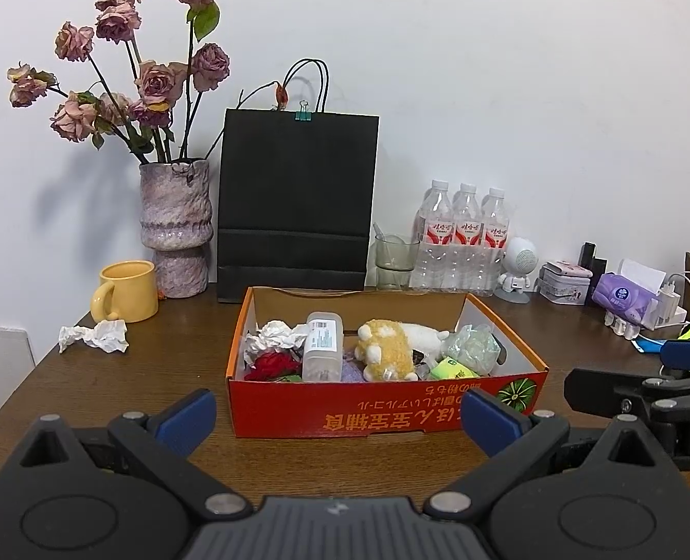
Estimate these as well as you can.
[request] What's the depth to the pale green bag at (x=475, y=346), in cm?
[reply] 46.0cm
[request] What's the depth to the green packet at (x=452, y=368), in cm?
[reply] 43.7cm
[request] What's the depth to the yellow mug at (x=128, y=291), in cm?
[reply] 52.3cm
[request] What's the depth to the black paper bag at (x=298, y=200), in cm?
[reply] 61.7cm
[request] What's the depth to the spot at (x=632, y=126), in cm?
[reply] 72.9cm
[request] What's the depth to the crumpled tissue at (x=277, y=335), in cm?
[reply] 40.3cm
